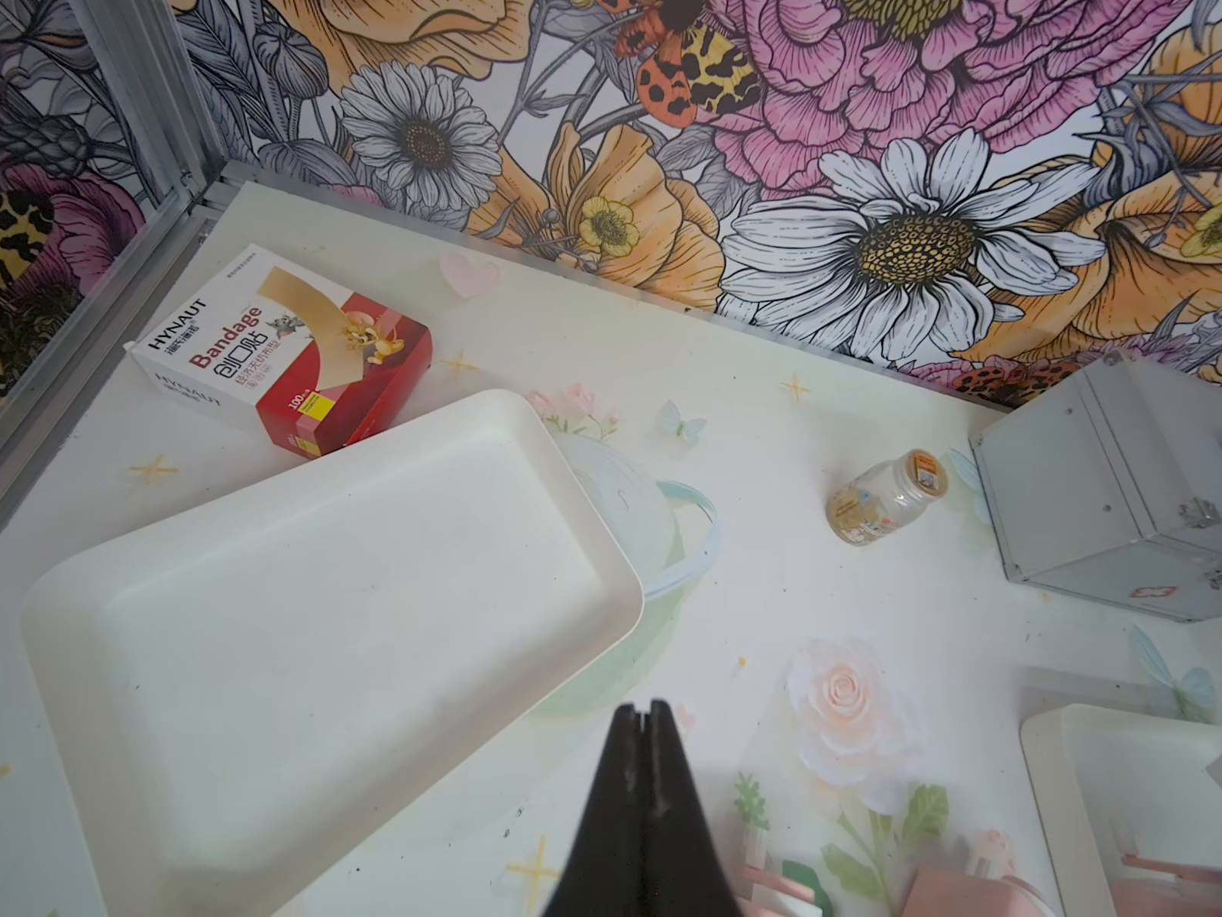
- What length does the jar at (889, 494) have?
[A] 10.2 centimetres [B] 5.0 centimetres
- [A] 10.2 centimetres
- Between the jar at (889, 494) and the white tray at (289, 651), what's the distance?
[A] 87.3 centimetres [B] 180.1 centimetres [C] 42.3 centimetres
- [C] 42.3 centimetres
- Work out how far the white tray at (289, 651) is from the camera's viewpoint.
[A] 63.2 centimetres [B] 20.1 centimetres [C] 29.5 centimetres [D] 43.1 centimetres
- [C] 29.5 centimetres
